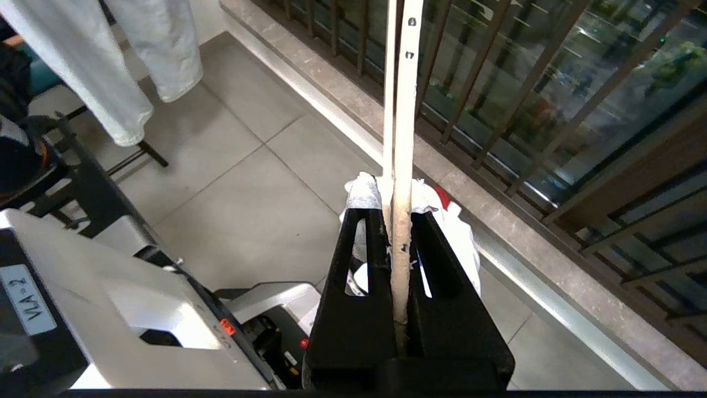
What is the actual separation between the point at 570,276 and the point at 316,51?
1.132 metres

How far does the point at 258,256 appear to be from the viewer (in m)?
1.341

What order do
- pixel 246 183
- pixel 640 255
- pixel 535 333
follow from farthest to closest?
pixel 246 183 → pixel 535 333 → pixel 640 255

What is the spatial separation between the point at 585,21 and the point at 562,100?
18.1 cm

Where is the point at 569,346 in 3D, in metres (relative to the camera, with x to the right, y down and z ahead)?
(0.716, 0.496, 1.197)

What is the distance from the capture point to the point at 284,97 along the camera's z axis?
162.7cm

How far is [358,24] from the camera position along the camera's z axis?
3.661 ft

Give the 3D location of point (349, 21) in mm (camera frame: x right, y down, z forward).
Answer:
(-19, -565, 1146)

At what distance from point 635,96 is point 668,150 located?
0.118 meters

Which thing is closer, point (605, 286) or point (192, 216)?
point (605, 286)

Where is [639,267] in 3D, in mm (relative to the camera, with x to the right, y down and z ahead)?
(745, 181, 935)

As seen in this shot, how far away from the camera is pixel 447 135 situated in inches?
43.65

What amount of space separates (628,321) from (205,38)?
1918 mm

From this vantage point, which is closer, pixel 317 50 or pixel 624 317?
pixel 624 317

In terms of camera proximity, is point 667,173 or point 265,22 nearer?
point 667,173

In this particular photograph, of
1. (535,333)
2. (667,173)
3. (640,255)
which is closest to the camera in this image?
(667,173)

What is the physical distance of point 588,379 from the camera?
115.7cm

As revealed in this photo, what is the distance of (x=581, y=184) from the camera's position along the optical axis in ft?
2.986

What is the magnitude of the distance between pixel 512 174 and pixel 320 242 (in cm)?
70.6

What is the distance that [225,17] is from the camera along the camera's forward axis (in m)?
1.597

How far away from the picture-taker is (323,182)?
1.457 m

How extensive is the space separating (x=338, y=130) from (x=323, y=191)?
0.878 ft

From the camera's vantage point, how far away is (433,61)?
37.56 inches
